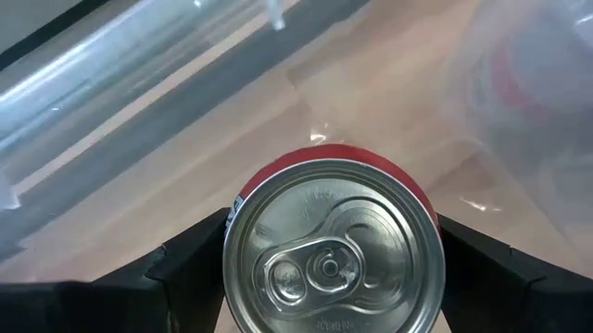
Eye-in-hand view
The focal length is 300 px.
How far back from the lens is point [222, 268]? (Unit: metres) About 0.081m.
Which of the two, point [397, 254] or point [370, 71], is further from the camera? Point [370, 71].
Measure the straight-line distance from point [222, 268] to point [397, 254]. (Unit: metres) About 0.047m.
depth of point [434, 71]
(Unit: metres) About 0.209m.
For this image, determine the depth of point [258, 242]. (Unit: metres) About 0.082m.
Report the depth value at point [383, 285]. (Unit: metres) About 0.080m.
